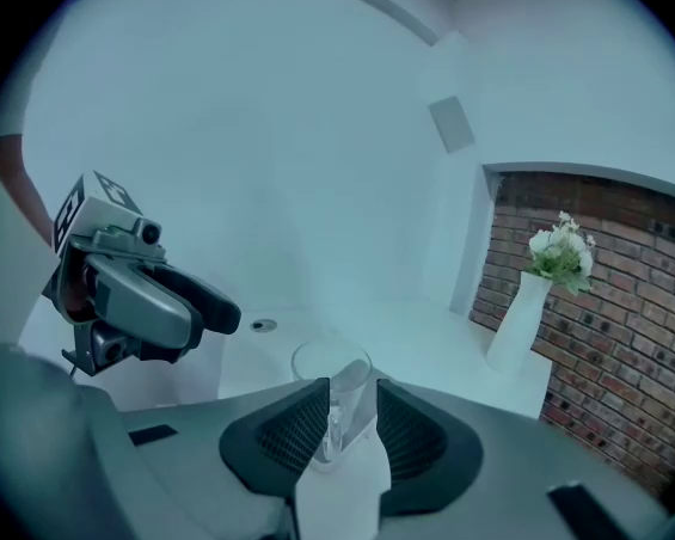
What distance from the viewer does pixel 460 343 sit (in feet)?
1.41

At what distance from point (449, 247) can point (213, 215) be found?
85.5cm

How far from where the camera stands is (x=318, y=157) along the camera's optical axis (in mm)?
485

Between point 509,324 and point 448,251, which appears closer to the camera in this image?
point 509,324

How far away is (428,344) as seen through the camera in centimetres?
42.8

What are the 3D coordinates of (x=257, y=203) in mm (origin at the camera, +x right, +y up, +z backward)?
(-215, 178, -456)

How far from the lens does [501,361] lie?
0.969 ft

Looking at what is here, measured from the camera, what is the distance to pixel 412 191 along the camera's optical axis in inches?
25.34

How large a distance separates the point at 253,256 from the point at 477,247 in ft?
2.93

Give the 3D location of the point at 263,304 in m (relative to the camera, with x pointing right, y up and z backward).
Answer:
(-0.223, -0.100, -0.517)

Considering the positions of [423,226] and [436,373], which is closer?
[436,373]

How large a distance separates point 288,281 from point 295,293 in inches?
1.80

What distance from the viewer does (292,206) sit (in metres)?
0.49

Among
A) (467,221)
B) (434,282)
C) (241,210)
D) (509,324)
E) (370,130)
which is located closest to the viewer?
(509,324)

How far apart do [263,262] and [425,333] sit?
52.2cm

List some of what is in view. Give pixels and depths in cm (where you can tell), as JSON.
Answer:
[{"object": "white vase", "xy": [517, 318], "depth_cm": 27.9}, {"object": "brick wall", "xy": [640, 336]}]

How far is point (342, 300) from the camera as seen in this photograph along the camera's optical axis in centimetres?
63.0

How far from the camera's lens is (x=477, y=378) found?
292mm
